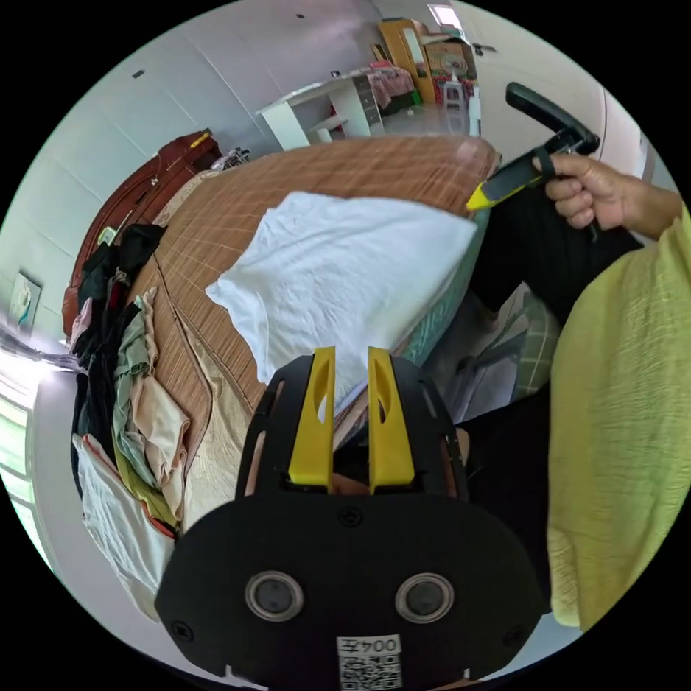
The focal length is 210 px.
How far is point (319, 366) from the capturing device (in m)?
0.10

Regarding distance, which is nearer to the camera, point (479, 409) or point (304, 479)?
point (304, 479)

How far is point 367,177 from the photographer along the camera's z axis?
0.42 metres

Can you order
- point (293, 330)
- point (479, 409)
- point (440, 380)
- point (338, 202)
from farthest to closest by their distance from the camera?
point (440, 380) > point (479, 409) > point (338, 202) > point (293, 330)

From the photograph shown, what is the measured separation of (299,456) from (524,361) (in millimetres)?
353

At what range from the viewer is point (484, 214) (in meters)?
0.30

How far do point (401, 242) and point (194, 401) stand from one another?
0.47 meters

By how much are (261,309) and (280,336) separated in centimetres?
8.7

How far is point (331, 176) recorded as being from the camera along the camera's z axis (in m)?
0.48

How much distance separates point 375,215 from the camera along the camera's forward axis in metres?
0.32

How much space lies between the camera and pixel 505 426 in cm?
17.9

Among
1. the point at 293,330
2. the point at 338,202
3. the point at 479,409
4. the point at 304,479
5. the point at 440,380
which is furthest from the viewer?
the point at 440,380

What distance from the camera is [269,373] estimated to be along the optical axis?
0.26 meters

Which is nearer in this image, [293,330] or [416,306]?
[416,306]

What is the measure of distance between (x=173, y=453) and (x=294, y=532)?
0.46 m

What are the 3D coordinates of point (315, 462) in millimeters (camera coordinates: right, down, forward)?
(-10, 39, 63)

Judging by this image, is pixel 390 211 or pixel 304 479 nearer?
pixel 304 479

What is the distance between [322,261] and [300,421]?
294mm

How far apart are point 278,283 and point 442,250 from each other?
26.8cm

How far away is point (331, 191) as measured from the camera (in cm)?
44.7

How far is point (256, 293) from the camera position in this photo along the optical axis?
0.36 m

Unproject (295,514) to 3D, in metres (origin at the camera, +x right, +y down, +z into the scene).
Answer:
(-0.014, 0.045, 0.044)

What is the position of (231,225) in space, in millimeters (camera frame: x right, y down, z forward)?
(-379, -405, 574)
